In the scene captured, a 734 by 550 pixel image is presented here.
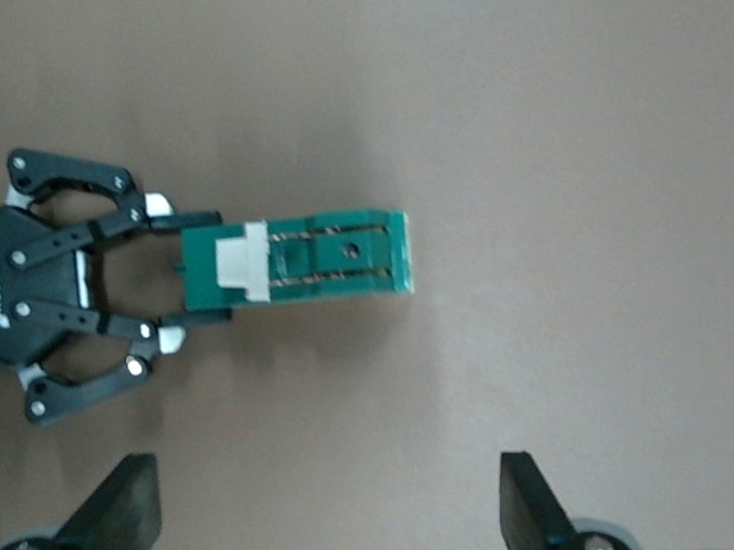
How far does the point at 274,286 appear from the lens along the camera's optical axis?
0.297 m

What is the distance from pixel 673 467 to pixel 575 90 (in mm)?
217

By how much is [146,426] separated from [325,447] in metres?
0.102

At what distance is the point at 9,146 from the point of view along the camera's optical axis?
0.341m

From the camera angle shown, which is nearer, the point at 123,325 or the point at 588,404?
the point at 123,325

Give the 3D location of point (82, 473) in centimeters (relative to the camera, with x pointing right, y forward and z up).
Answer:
(-16.1, 33.3, -11.2)

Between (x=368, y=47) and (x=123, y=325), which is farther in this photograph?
(x=368, y=47)

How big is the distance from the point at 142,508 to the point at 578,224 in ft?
0.883

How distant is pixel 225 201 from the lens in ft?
1.102

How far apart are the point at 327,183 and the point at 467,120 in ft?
0.287

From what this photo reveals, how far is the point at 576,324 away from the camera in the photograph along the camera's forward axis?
1.078 feet

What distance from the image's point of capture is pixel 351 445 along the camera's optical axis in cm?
33.0

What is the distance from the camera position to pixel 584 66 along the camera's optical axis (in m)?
0.333

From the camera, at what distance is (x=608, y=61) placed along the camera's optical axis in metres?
0.333

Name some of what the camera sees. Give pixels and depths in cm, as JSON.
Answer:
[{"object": "load switch", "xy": [332, 259], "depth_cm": 28.8}]

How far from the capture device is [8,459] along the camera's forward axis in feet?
1.099

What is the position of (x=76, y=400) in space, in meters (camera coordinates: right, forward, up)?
(-0.145, 0.294, -0.063)
